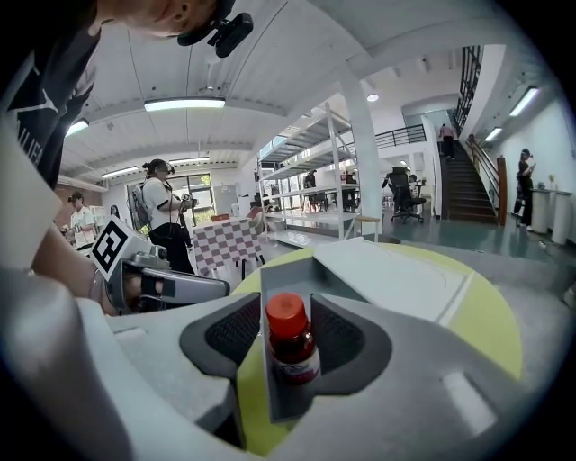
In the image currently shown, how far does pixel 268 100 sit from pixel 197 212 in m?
4.542

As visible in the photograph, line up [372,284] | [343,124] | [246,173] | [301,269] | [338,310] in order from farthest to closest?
[246,173] > [343,124] > [301,269] > [372,284] > [338,310]

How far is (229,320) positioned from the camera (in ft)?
0.219

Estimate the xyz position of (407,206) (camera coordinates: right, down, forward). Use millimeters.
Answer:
(2324, -385, 2075)

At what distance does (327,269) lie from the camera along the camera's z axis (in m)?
0.266

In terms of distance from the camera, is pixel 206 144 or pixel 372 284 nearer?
pixel 372 284

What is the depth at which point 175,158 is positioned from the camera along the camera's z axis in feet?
11.335

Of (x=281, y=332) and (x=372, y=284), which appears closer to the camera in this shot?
(x=281, y=332)

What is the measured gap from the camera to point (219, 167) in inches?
182.69

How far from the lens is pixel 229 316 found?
0.220ft

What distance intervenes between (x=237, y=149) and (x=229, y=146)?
243 millimetres

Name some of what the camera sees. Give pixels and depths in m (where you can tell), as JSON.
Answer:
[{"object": "grey box floor", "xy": [292, 400]}, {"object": "bottle", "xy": [291, 347], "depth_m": 0.083}]

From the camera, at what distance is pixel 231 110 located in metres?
1.936

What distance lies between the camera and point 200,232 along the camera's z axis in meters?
1.183

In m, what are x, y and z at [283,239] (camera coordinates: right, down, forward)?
(-0.043, 0.254, 2.631)

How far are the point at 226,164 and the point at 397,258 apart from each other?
18.623ft

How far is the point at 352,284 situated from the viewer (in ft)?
0.536

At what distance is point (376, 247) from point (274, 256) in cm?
217.9
